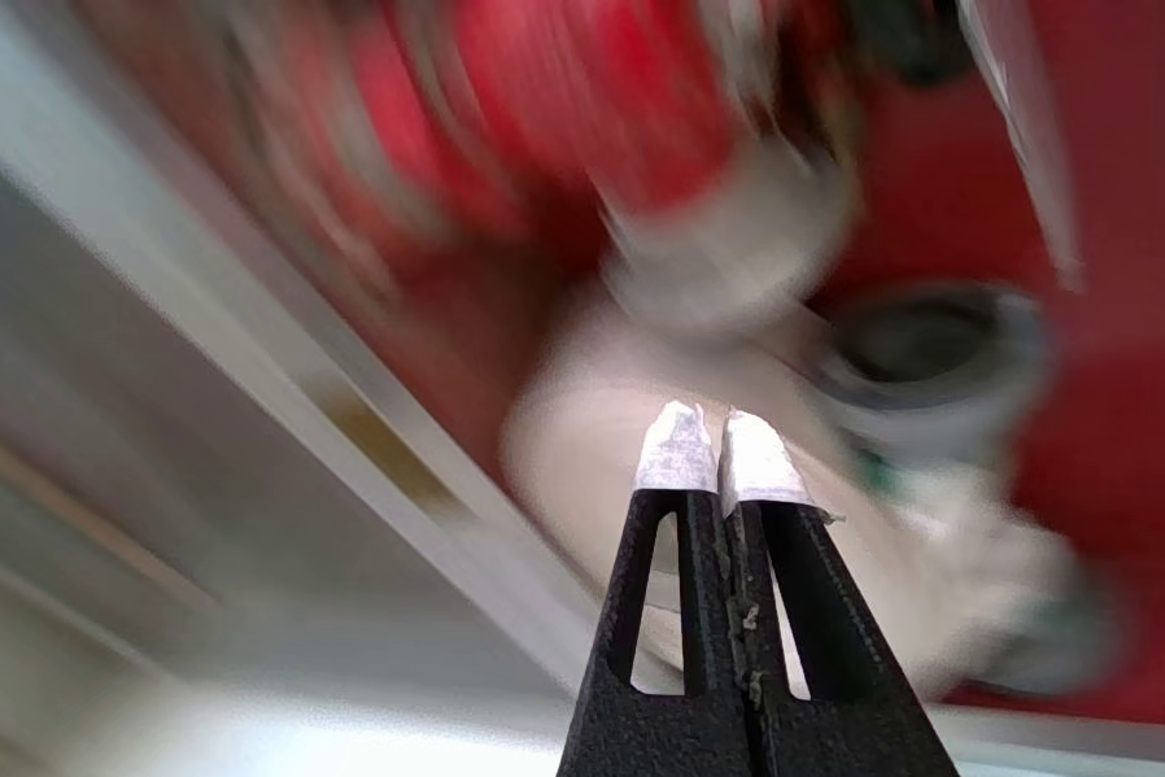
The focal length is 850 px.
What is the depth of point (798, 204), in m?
0.33
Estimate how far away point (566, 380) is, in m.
0.42
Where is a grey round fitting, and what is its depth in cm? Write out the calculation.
Position in the image: (929, 380)
Opposite edges: (813, 379), (1052, 366)
Size in the image = √((1052 - 813)² + (379 - 366)²) = 239 px
Physical size ≈ 10.3 cm
Depth = focal length × physical size / size in the image = 850 × 10.3 / 239 = 36.6 cm
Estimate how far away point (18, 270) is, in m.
0.38
